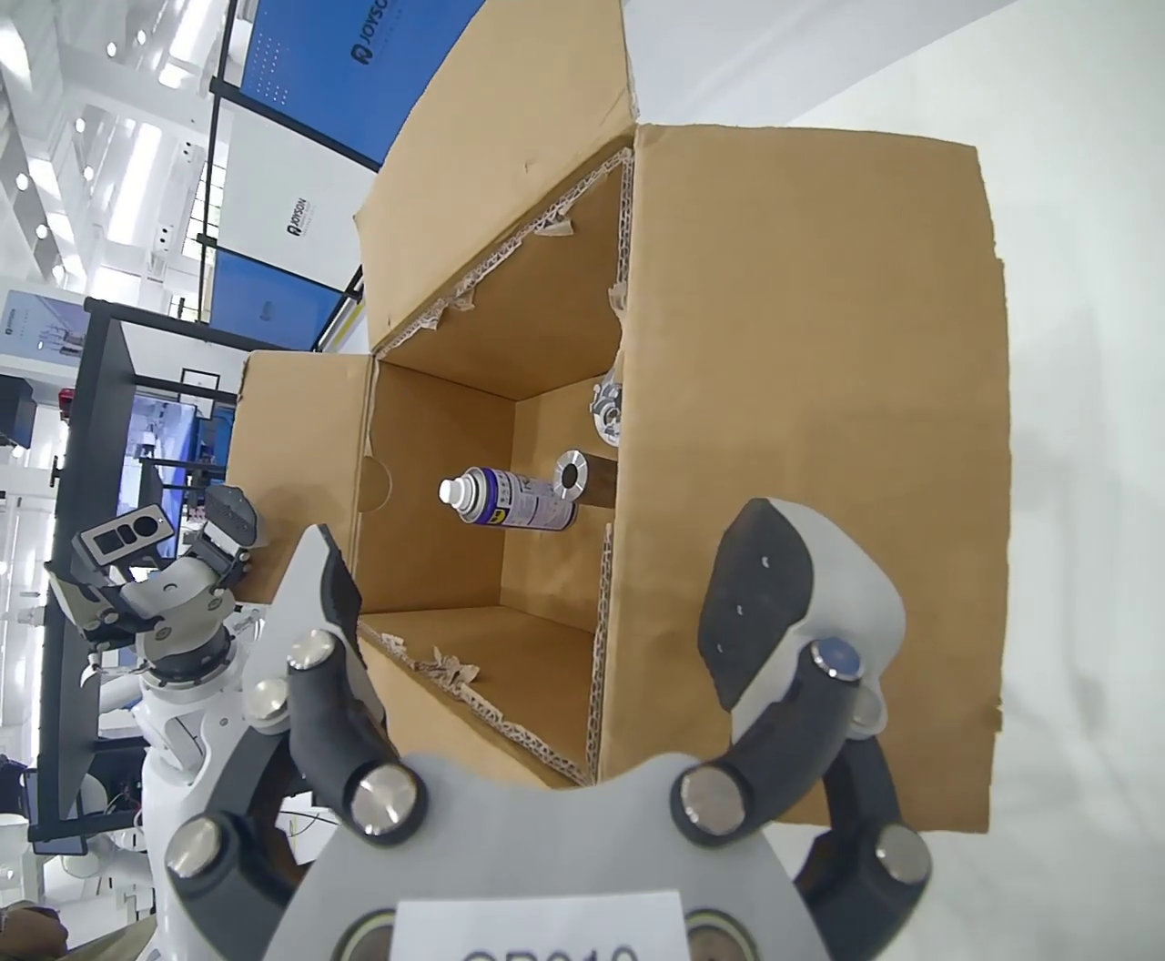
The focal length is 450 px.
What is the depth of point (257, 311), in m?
3.209
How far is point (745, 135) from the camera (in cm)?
13.8
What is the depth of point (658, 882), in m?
0.051
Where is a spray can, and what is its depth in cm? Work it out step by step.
Location: (495, 499)
Edge pixels: (505, 526), (510, 471)
Apparent span = sqrt((510 - 505)^2 + (526 - 471)^2) = 55 px
True span: about 4.1 cm
Depth = focal length * true span / apparent span = 450 * 4.1 / 55 = 33.5 cm
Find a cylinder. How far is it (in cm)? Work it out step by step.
Location: (584, 479)
Edge pixels: (582, 504), (589, 453)
Apparent span = sqrt((589 - 582)^2 + (504 - 453)^2) = 51 px
True span: about 3.6 cm
Depth = focal length * true span / apparent span = 450 * 3.6 / 51 = 31.8 cm
